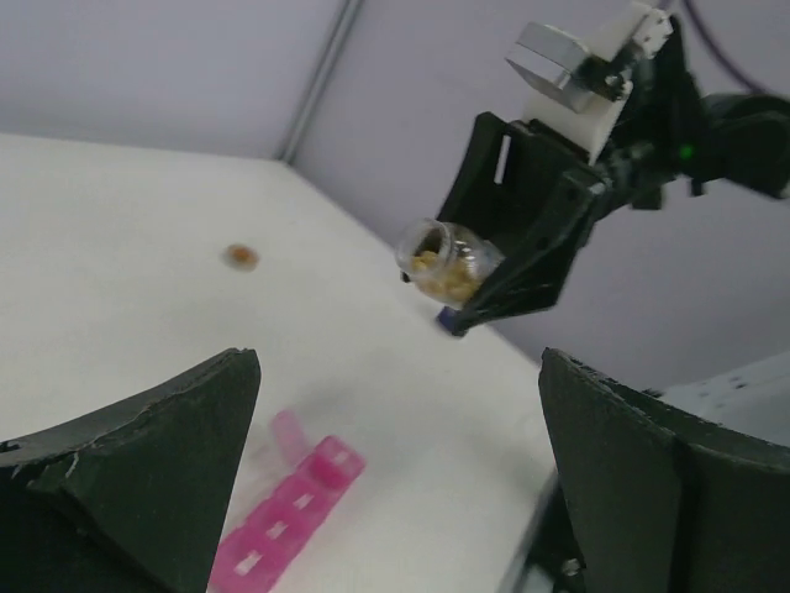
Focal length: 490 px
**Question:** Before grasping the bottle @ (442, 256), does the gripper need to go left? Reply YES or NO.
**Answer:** NO

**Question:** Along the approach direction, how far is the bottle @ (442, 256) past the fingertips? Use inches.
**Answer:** 4.8 inches

